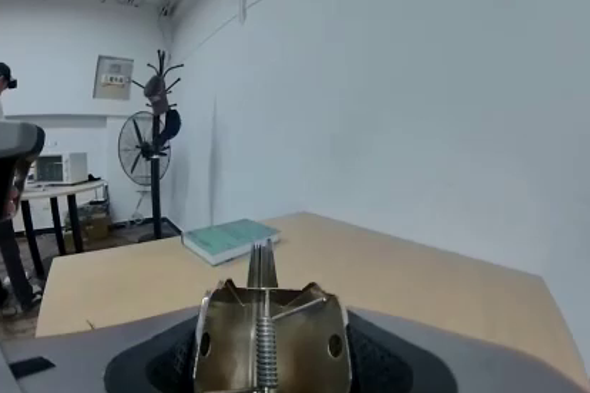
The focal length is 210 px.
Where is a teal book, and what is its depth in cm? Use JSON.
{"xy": [230, 239], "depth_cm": 58.1}
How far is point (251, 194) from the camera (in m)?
1.445
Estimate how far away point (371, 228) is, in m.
0.866
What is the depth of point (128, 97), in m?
2.437
